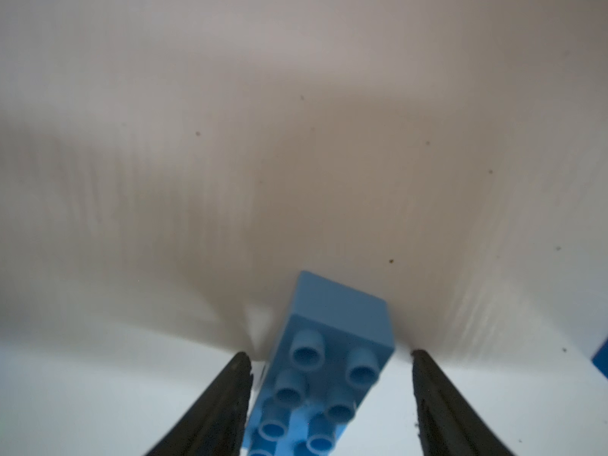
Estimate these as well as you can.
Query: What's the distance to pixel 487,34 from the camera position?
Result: Approx. 5.9 cm
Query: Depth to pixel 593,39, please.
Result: Approx. 5.7 cm
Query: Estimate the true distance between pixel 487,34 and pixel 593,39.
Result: Approx. 2.7 cm
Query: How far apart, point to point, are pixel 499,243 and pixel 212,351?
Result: Approx. 11.4 cm
